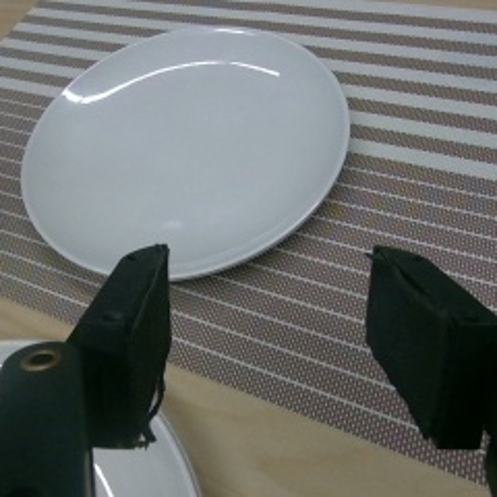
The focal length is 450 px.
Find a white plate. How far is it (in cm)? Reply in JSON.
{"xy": [187, 150], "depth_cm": 28.4}
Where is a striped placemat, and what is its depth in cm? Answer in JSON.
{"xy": [475, 185], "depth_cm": 24.1}
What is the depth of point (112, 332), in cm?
6.6
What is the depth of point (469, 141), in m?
0.256
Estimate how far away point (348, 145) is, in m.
0.268
